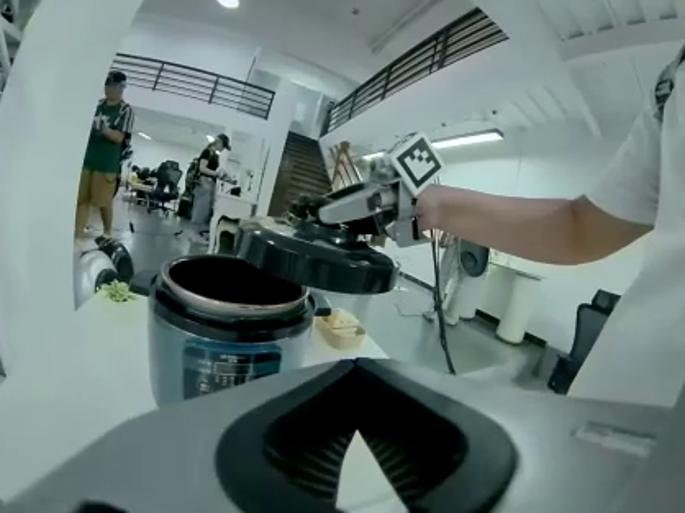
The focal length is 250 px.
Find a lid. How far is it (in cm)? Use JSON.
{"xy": [303, 253], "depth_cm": 26.2}
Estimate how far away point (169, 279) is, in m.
0.267
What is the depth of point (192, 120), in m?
4.988
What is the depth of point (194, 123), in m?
5.094
